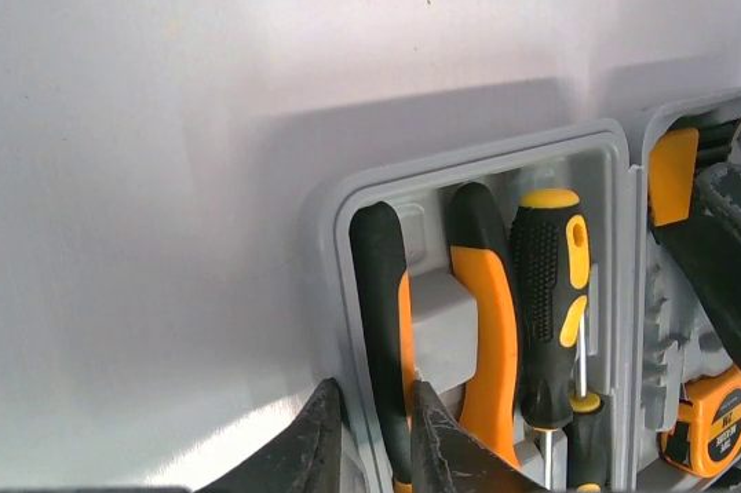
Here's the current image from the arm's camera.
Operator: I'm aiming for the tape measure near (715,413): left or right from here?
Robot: Right.
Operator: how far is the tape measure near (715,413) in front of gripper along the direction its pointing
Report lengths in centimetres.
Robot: 5.5 cm.
